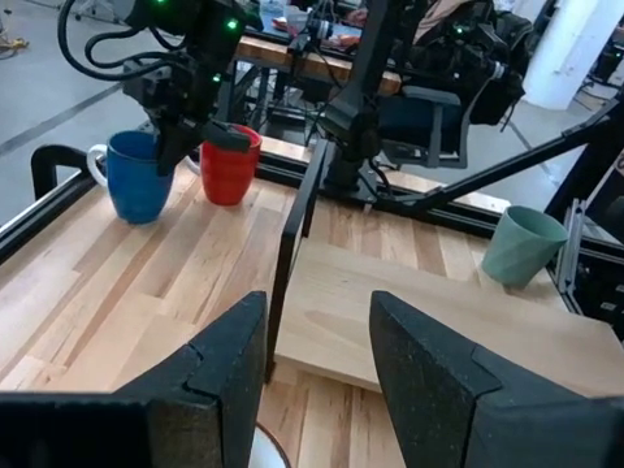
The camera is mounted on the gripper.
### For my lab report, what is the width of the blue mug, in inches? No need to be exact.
3 inches or so.

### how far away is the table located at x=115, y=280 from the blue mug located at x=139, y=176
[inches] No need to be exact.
It comes to 5 inches.

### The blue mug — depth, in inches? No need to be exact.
Maybe 21 inches.

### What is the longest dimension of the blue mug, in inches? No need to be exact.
Approximately 5 inches.

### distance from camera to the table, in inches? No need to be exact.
Close to 19 inches.

